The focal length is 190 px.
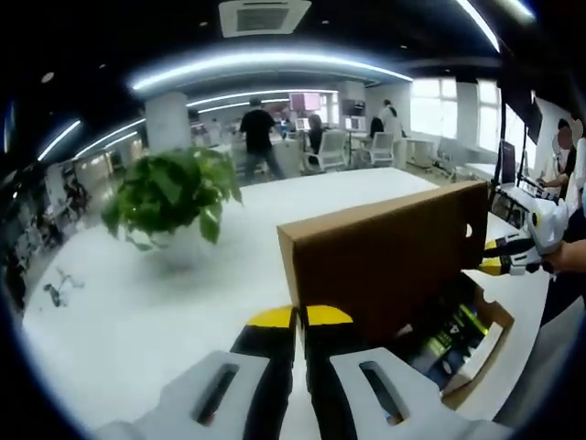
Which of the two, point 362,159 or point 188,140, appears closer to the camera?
point 362,159

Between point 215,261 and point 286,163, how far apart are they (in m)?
2.70

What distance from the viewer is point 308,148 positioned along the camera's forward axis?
295.5cm

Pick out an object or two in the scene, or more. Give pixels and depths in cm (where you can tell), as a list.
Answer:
- lid [385,266]
- shoe [450,332]
- table [137,311]
- potted green plant [170,192]: 27.4 cm

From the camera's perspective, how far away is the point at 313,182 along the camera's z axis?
94.6 cm

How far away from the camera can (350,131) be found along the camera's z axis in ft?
11.74

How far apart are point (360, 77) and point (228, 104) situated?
12.912 feet

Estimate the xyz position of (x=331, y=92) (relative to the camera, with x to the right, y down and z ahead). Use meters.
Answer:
(0.961, -3.806, 4.896)

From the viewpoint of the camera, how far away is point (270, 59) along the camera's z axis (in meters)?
3.32

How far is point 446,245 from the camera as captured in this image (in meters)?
0.20

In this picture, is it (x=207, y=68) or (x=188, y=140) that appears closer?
(x=207, y=68)

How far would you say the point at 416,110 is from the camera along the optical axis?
157.77 inches

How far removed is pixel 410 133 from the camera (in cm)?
439.2

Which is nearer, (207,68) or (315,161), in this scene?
(315,161)

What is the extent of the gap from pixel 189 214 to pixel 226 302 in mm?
191

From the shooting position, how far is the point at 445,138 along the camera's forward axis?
11.249 feet

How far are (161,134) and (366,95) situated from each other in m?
6.34

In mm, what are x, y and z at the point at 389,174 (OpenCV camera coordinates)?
(533, -261, 1047)
